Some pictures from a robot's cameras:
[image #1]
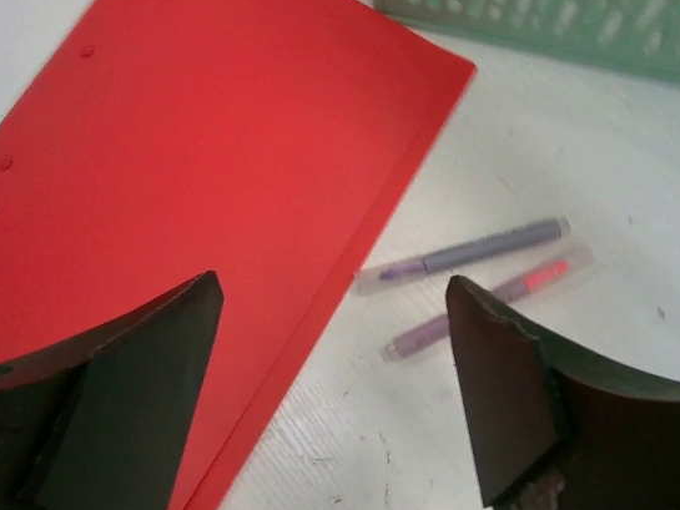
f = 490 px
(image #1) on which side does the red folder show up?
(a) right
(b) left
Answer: b
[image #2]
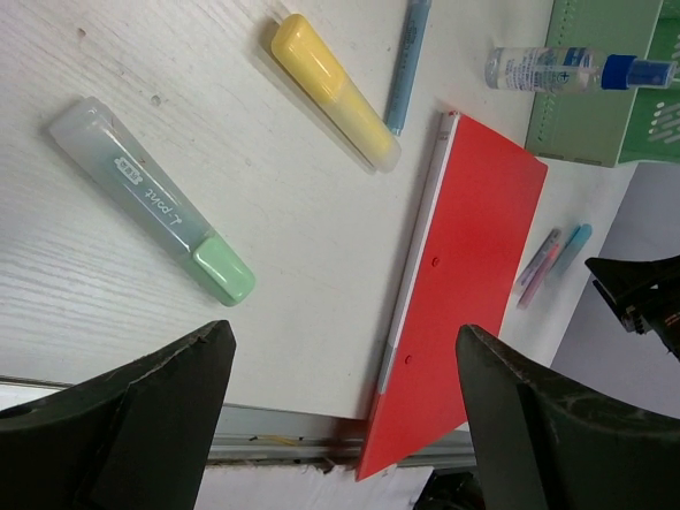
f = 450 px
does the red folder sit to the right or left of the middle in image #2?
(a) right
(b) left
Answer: a
